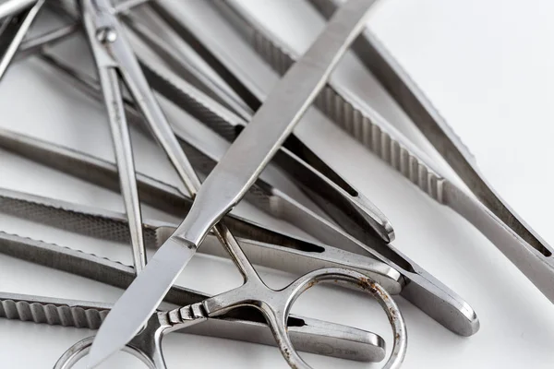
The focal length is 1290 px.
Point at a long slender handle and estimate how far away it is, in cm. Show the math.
Pixel: (125, 162)
Opposite edges: (108, 68), (141, 269)
Span in pixels = √((141 - 108)² + (269 - 68)²) = 204 px
Real span ≈ 5.6 cm
Depth = focal length · real span / span in pixels = 1290 · 5.6 / 204 = 35.4 cm
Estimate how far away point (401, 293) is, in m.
0.338
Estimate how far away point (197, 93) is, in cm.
37.5
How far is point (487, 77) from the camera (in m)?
0.399
